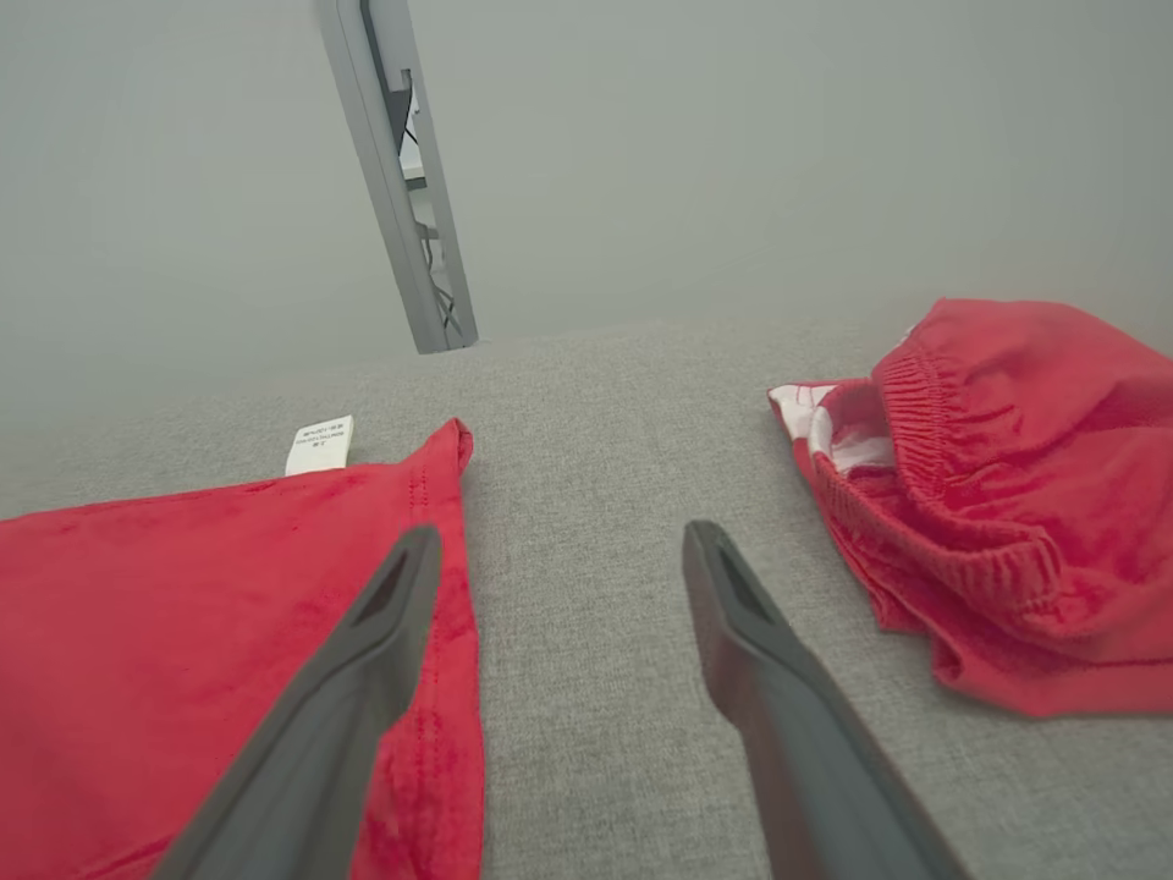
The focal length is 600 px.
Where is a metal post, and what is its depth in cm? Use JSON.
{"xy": [397, 185], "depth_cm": 58.4}
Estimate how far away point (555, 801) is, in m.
0.14
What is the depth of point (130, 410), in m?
0.36
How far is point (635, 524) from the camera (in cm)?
21.6
